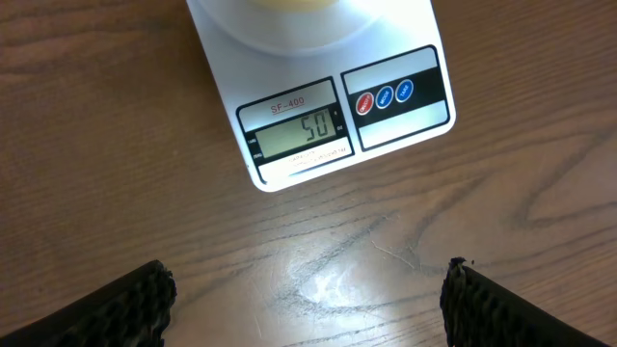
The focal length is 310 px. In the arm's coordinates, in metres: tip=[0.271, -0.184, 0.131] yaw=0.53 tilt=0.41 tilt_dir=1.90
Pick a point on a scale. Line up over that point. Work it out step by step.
Scale: pixel (331, 72)
Going straight down, the gripper lands at: (292, 208)
Gap right in the picture ≈ 0.023 m
Gap up in the picture ≈ 0.093 m
Picture right, in the arm's axes = (cos(yaw), sin(yaw)) = (cos(0.53), sin(0.53)) = (0.863, 0.506)
Picture up, in the arm's axes = (-sin(yaw), cos(yaw)) = (-0.506, 0.863)
Move = gap right * picture right + gap up * picture up = 0.023 * (0.863, 0.506) + 0.093 * (-0.506, 0.863) = (-0.027, 0.092) m
New position = tip + move = (0.271, -0.184) + (-0.027, 0.092) = (0.244, -0.092) m
Length of the move = sqrt((-0.027)^2 + 0.092^2) = 0.096 m
Already lined up (within 0.02 m)? 0.096 >= 0.02, so no
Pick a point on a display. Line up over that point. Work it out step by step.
Display: pixel (309, 128)
Going straight down, the gripper lands at: (292, 208)
Gap right in the picture ≈ 0.010 m
Gap up in the picture ≈ 0.057 m
Picture right, in the arm's axes = (cos(yaw), sin(yaw)) = (cos(0.53), sin(0.53)) = (0.863, 0.506)
Picture up, in the arm's axes = (-sin(yaw), cos(yaw)) = (-0.506, 0.863)
Move = gap right * picture right + gap up * picture up = 0.010 * (0.863, 0.506) + 0.057 * (-0.506, 0.863) = (-0.020, 0.054) m
New position = tip + move = (0.271, -0.184) + (-0.020, 0.054) = (0.251, -0.130) m
Length of the move = sqrt((-0.020)^2 + 0.054^2) = 0.058 m
Already lined up (within 0.02 m)? 0.058 >= 0.02, so no
